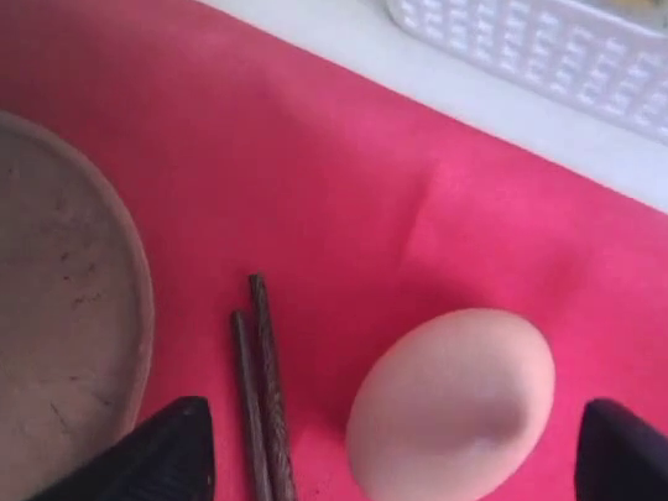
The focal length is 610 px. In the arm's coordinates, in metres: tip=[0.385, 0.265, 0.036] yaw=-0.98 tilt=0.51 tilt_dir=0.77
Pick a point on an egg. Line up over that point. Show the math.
Egg: pixel (452, 408)
Where the gripper would land: (398, 423)
Gap right in the picture ≈ 0.012 m
Gap up in the picture ≈ 0.004 m
Picture right, in the arm's axes = (cos(yaw), sin(yaw)) = (cos(-0.98), sin(-0.98)) = (0.557, -0.830)
Picture up, in the arm's axes = (-sin(yaw), cos(yaw)) = (0.830, 0.557)
Move = gap right * picture right + gap up * picture up = 0.012 * (0.557, -0.830) + 0.004 * (0.830, 0.557) = (0.010, -0.008) m
New position = tip + move = (0.385, 0.265) + (0.010, -0.008) = (0.395, 0.257) m
Distance to move = sqrt(0.010^2 + (-0.008)^2) = 0.013 m
Lined up before the move (within 0.02 m)? 0.013 < 0.02, so yes
